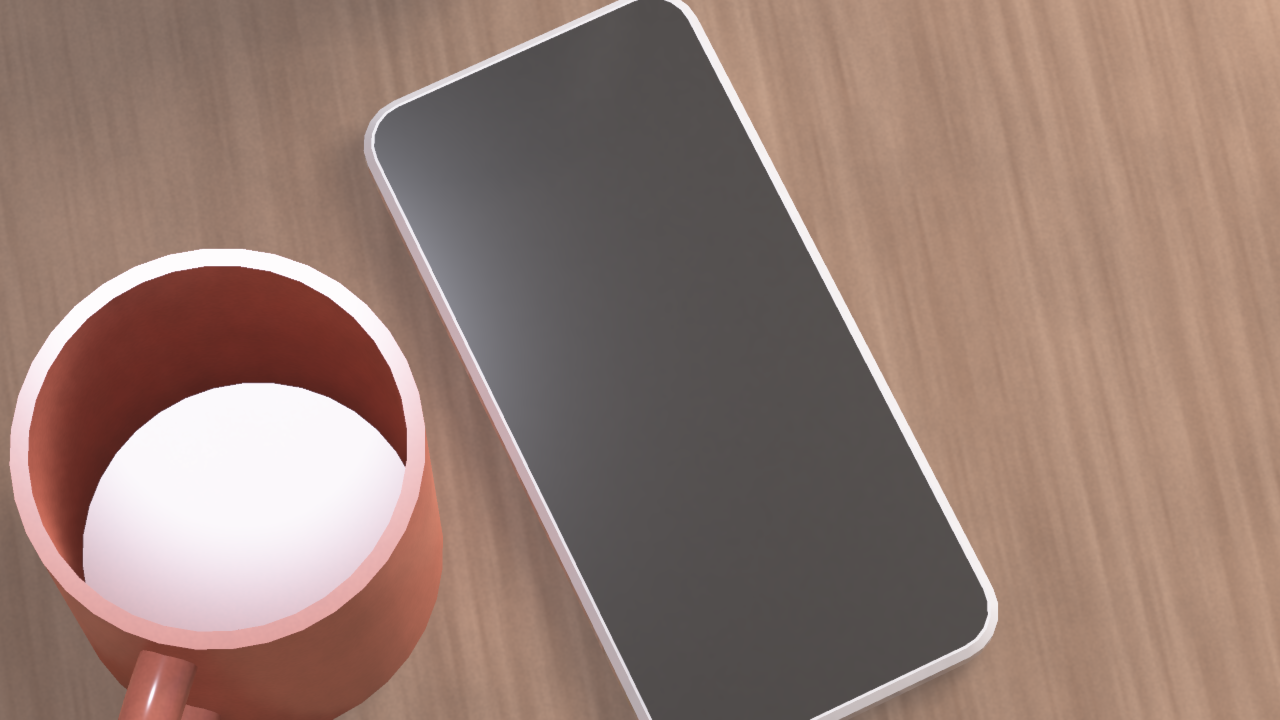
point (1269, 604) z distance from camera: 28.6 inches
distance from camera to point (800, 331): 28.8 inches
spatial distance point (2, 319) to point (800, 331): 5.9 inches
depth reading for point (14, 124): 29.6 inches
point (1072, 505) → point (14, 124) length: 8.3 inches
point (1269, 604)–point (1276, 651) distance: 0.3 inches
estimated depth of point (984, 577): 28.4 inches
